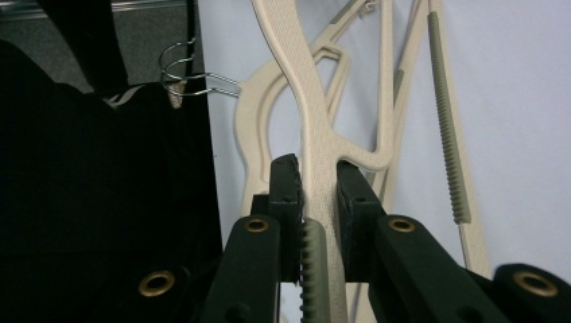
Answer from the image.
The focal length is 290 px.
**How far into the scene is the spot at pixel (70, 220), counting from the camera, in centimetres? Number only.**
21.8

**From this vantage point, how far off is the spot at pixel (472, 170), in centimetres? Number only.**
22.8

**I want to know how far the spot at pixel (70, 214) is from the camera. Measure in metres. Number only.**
0.219

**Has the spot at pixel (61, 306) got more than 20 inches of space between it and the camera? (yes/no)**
No.

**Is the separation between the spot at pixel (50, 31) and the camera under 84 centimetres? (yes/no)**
No.

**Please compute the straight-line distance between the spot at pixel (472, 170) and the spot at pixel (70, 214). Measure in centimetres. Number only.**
31.1

